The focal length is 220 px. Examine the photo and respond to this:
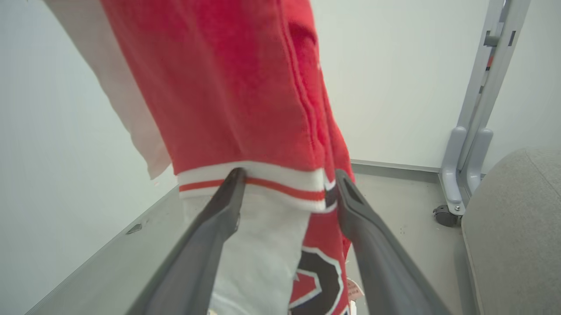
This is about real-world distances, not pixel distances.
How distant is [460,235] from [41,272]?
111.3cm

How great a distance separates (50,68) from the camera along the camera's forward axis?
18.70 inches

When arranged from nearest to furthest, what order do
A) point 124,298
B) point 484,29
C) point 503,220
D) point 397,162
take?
point 503,220
point 484,29
point 124,298
point 397,162

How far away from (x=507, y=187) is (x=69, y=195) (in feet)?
3.149

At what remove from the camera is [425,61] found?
589 millimetres

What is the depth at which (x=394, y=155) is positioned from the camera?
76.4cm

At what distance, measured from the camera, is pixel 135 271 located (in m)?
0.644

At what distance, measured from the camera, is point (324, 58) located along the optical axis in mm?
685

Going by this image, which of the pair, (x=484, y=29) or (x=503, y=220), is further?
(x=484, y=29)

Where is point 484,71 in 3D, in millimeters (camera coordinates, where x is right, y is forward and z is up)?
(543, 547, 230)

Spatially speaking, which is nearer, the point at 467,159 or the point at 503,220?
the point at 503,220

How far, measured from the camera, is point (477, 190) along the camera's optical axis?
0.451 meters

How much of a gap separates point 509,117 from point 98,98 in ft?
3.713

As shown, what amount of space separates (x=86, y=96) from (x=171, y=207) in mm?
490

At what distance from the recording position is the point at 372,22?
59.0cm

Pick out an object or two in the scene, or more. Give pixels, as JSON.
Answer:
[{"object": "hanging jersey", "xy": [246, 96]}]

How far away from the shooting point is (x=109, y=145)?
24.11 inches

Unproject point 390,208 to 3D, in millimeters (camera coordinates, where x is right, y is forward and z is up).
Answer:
(364, 700, -169)
